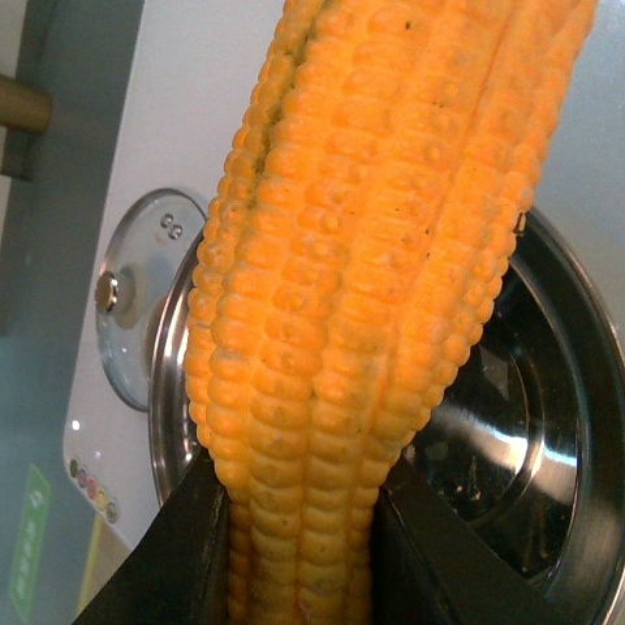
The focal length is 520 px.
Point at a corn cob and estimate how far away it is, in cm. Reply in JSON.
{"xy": [370, 205], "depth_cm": 7.0}
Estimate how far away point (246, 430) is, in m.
0.07
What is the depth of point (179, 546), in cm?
6.5
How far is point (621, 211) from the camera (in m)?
0.25
